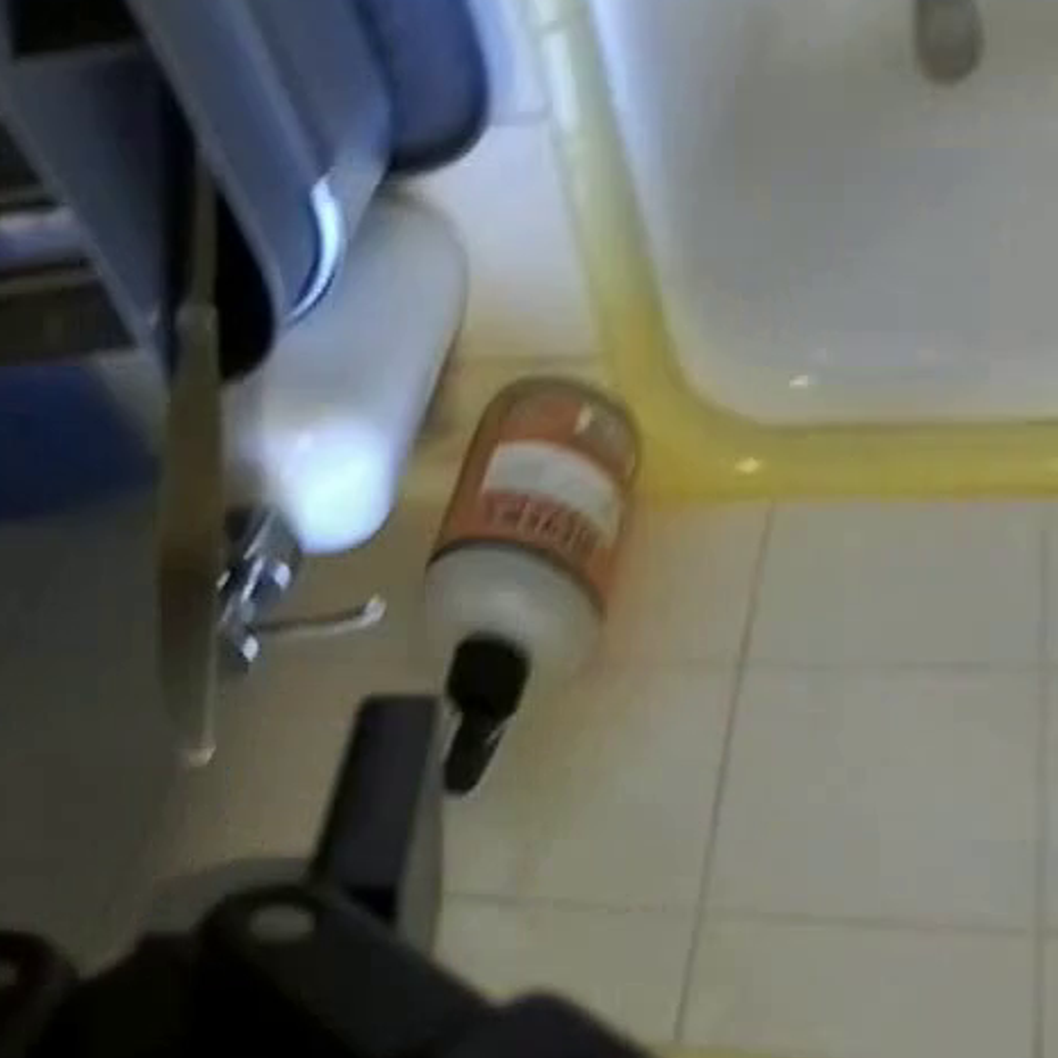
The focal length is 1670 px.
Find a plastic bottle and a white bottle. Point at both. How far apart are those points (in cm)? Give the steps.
Plastic bottle: pixel (517, 592), depth ≈ 59.0 cm
White bottle: pixel (335, 399), depth ≈ 54.4 cm
Difference across the image ≈ 8.6 cm
Depth difference = 59.0 - 54.4 = 4.6 cm
Distance = √(difference across the image² + depth difference²) = √(8.6² + 4.6²) = 9.8 cm
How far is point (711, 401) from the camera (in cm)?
68.0
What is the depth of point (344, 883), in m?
0.124
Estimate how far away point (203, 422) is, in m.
0.486
